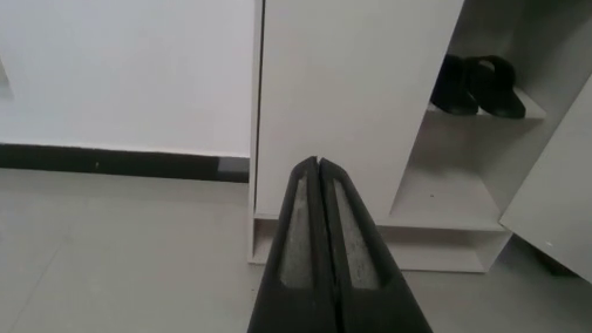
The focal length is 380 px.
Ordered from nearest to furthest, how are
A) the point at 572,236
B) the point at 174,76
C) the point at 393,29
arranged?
1. the point at 393,29
2. the point at 572,236
3. the point at 174,76

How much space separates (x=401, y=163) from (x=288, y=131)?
0.12m

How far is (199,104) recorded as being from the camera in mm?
516

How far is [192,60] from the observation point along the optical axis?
481mm

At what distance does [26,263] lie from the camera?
44.5cm

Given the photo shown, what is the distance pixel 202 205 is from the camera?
54.1 cm

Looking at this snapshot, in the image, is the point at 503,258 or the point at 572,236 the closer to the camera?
the point at 572,236

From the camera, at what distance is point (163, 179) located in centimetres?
57.1

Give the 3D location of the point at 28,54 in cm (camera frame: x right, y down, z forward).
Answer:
(-32.9, -13.8, 46.8)

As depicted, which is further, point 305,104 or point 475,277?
point 475,277

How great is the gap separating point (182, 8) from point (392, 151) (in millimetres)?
287

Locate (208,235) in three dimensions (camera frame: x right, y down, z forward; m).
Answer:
(-0.116, 0.091, 0.503)

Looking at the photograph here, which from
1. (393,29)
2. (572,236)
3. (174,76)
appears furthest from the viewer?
(174,76)

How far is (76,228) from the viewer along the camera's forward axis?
49.2 centimetres

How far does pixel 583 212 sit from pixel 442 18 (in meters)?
0.24

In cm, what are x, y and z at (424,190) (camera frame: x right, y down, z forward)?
(16.3, 3.1, 48.8)

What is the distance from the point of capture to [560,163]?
1.232ft

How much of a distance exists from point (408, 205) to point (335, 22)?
253mm

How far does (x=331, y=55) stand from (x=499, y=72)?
23.2 centimetres

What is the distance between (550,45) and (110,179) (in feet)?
1.90

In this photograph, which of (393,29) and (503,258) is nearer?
(393,29)

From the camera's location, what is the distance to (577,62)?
36.9cm

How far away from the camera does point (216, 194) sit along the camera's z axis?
56.1 centimetres
